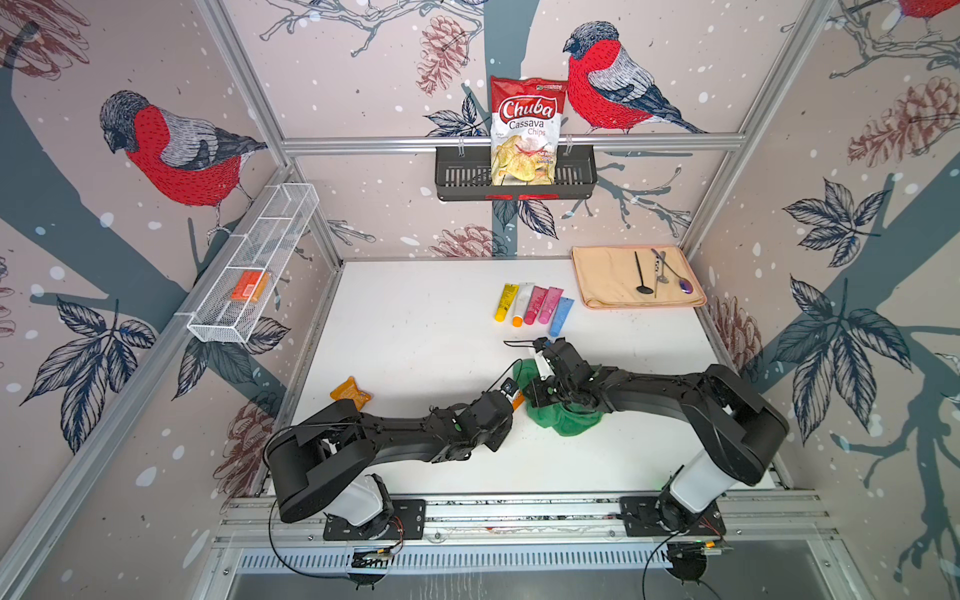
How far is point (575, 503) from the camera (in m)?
0.774
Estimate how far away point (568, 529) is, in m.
0.740
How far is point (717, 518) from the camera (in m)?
0.742
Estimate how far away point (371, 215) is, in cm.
116.9
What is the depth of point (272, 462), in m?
0.458
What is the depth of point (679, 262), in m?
1.217
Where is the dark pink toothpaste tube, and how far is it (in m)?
(538, 294), 1.124 m
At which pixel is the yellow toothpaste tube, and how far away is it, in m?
(509, 292), 1.127 m
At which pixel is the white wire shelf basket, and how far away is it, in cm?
(283, 214), 91.4 cm
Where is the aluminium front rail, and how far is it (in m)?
(751, 516), 0.760 m
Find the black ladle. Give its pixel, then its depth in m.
(643, 289), 1.135 m
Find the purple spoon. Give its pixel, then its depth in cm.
(686, 287), 114.8 cm
